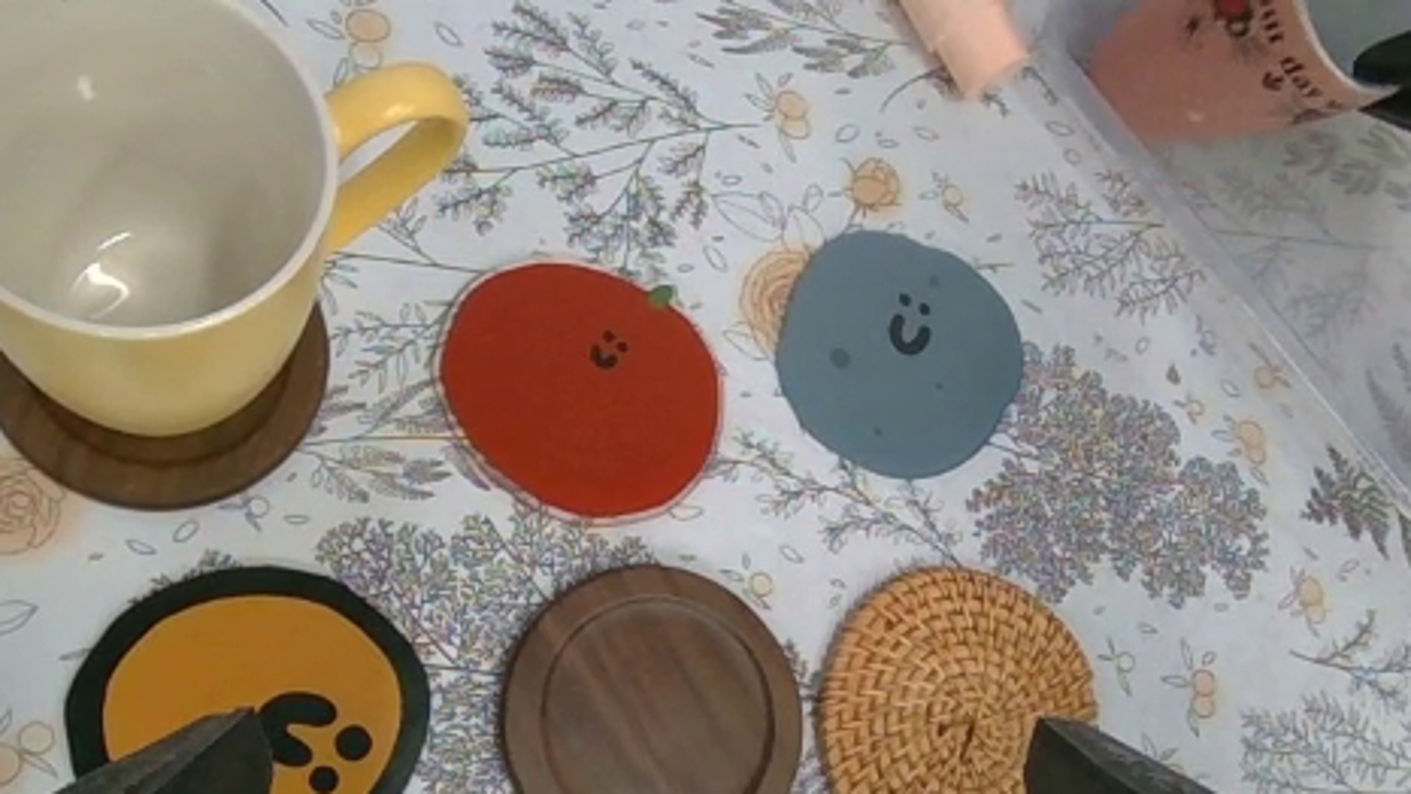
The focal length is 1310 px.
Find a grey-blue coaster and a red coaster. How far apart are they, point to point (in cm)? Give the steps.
Grey-blue coaster: pixel (897, 340), depth ≈ 42.8 cm
Red coaster: pixel (576, 365), depth ≈ 39.0 cm
Offset in the image plane ≈ 10.4 cm
Depth offset = 42.8 − 39.0 = 3.8 cm
Straight-line distance = √(offset in the image plane² + depth offset²) = √(10.4² + 3.8²) = 11.1 cm
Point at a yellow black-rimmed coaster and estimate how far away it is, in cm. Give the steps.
Location: (249, 637)
Edge pixels: (116, 624), (401, 791)
Span in the image = √((401 − 116)² + (791 − 624)²) = 330 px
Physical span ≈ 8.6 cm
Distance from the camera = focal length × physical span / span in the image = 1310 × 8.6 / 330 = 34.1 cm
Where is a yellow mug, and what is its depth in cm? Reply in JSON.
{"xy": [122, 137], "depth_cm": 31.2}
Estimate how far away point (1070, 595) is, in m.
0.431
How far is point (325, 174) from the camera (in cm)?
26.7
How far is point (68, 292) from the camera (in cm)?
34.8
